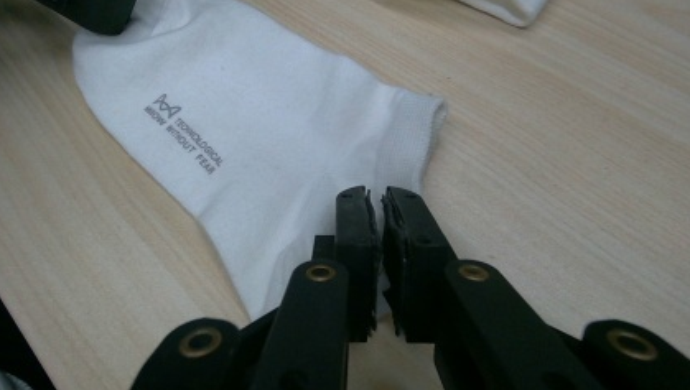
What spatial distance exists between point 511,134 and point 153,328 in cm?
13.6

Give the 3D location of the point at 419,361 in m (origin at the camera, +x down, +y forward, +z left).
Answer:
(0.047, 0.101, -0.021)

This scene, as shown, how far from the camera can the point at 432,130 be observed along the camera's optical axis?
121 millimetres

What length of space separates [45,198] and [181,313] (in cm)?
7.3

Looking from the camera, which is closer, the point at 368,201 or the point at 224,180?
the point at 368,201

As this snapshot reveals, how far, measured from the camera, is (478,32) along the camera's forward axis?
148mm

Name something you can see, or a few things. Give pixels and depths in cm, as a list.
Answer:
- sock (267, 104): 13.7 cm

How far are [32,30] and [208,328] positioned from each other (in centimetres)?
19.6

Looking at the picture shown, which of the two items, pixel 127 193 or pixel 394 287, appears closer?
pixel 394 287

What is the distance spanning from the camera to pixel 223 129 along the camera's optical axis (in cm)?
13.6

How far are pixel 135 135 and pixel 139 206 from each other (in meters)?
0.031

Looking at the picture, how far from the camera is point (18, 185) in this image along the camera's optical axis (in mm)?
135

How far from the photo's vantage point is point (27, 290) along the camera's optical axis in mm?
118

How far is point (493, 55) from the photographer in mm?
143

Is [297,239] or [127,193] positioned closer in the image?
[297,239]

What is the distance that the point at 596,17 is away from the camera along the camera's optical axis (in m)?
0.147

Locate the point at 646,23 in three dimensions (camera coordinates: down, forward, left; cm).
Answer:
(-6.9, 14.3, -12.1)

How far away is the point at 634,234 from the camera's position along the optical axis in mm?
111
